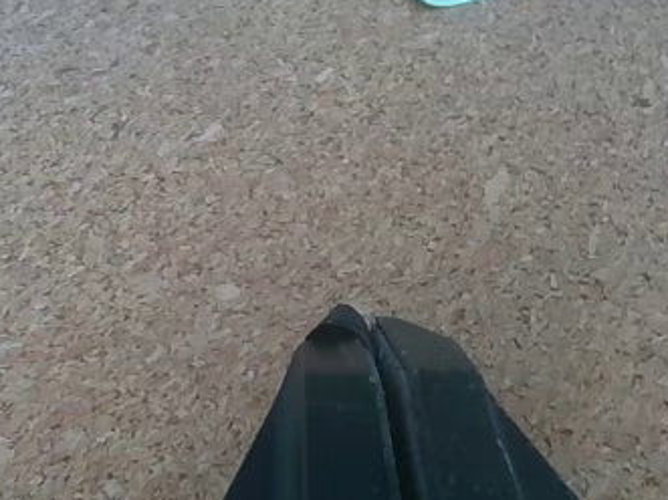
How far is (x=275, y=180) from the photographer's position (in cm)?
13.0

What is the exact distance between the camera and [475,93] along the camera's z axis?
14.5 centimetres

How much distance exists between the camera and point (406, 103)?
0.143 meters

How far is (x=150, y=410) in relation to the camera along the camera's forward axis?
0.101m

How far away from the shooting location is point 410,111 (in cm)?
14.1

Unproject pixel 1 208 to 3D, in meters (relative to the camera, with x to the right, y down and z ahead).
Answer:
(-0.054, -0.007, 0.126)

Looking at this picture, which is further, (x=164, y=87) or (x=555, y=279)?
(x=164, y=87)

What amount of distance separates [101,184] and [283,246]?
3.3 cm

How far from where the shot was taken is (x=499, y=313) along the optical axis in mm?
112

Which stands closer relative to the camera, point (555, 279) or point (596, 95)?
point (555, 279)

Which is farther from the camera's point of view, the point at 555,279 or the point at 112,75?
the point at 112,75

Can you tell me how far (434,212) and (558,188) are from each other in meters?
0.021

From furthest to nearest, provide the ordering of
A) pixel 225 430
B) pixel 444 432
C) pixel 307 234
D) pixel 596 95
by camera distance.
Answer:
pixel 596 95, pixel 307 234, pixel 225 430, pixel 444 432

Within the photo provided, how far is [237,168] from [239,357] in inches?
1.48

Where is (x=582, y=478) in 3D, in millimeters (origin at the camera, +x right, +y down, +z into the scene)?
(30, 28, 95)

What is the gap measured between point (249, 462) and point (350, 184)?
62 mm

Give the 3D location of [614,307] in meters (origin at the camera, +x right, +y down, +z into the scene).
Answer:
(0.039, 0.008, 0.113)

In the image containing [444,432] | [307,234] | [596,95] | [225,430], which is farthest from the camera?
[596,95]

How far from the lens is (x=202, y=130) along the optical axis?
138 mm

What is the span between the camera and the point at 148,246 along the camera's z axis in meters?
0.120

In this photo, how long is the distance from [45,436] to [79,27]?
0.094m

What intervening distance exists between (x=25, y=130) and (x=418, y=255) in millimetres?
73

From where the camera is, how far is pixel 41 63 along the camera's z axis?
152 millimetres
